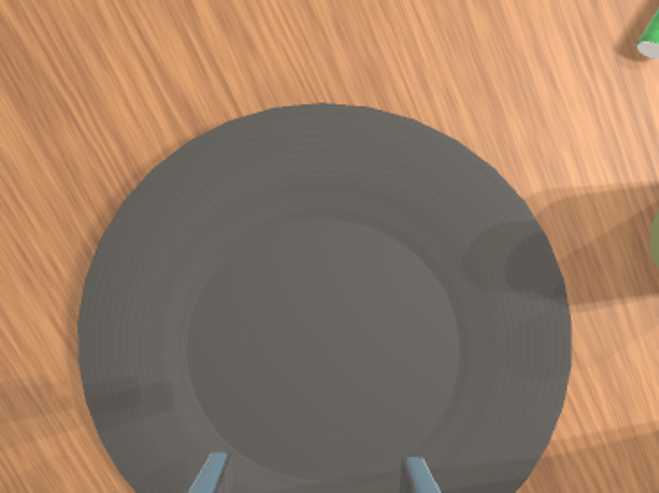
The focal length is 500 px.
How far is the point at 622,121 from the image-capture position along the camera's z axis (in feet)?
0.831

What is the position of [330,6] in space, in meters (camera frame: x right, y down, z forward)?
(0.000, -0.111, 0.249)

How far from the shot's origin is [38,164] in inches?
10.08

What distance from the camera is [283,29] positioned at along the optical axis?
25.0 centimetres

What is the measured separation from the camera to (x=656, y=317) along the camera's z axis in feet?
0.858

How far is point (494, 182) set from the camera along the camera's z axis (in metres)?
0.241

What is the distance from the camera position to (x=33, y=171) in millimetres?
256

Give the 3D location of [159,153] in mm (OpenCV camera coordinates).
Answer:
(-85, -45, 255)

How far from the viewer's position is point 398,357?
260mm

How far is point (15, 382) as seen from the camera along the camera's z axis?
0.266m

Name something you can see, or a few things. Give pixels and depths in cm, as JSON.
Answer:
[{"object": "plate", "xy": [324, 333], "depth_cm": 25.9}]
